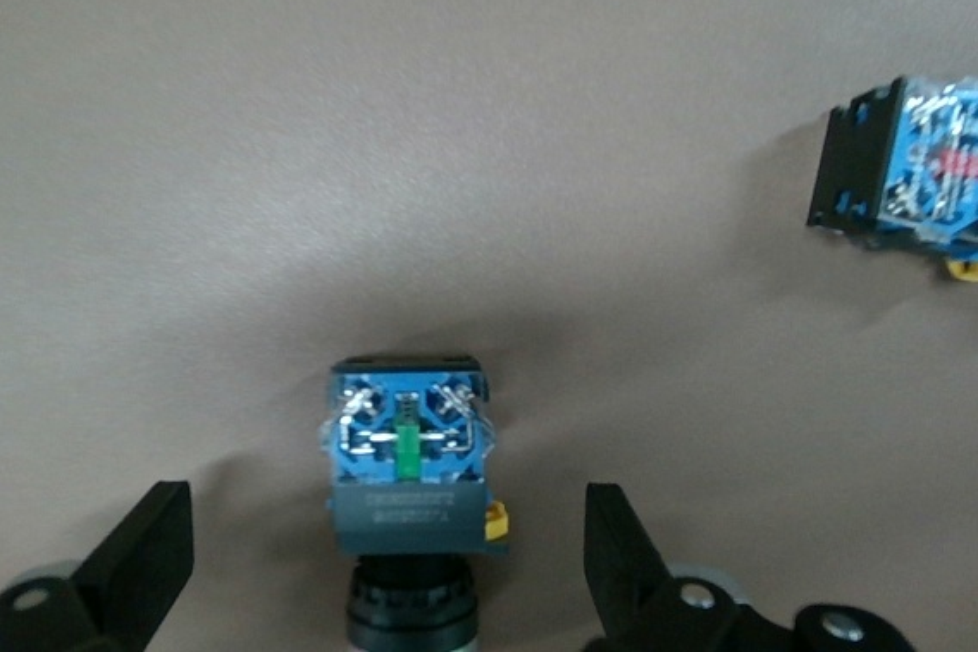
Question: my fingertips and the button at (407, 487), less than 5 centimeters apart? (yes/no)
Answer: yes

